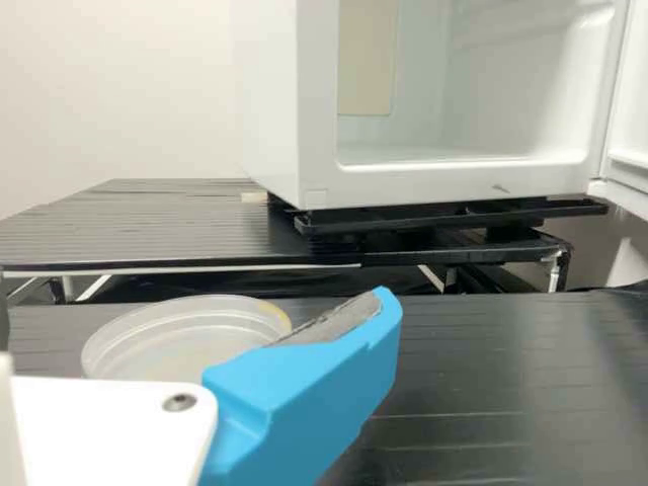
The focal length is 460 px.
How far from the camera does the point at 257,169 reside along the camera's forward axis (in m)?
0.556

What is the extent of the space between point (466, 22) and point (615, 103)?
257 millimetres

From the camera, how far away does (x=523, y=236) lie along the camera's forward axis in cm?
46.6

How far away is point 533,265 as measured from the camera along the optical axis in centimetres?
46.1

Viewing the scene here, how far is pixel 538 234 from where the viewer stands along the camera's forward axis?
1.529 feet

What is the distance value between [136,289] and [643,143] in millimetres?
484

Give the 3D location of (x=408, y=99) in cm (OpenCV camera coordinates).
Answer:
(12.6, -21.2, 67.9)

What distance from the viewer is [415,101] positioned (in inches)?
26.87

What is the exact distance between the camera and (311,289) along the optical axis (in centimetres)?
43.9

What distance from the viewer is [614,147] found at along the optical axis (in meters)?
0.448

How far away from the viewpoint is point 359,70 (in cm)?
63.0

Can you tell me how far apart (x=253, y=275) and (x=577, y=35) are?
0.398 m

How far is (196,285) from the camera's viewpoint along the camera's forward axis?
43.2cm

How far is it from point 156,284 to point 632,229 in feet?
1.562

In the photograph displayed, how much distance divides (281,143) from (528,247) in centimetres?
25.3

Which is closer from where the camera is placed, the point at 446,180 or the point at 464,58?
the point at 446,180

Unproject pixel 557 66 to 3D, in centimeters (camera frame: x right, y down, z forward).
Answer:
(24.6, -18.5, 48.3)

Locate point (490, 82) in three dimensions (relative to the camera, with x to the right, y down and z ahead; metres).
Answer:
(0.214, -0.205, 0.588)

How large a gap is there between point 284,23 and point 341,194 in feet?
0.492

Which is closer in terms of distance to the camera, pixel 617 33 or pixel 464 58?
pixel 617 33

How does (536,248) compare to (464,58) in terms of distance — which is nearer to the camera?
(536,248)
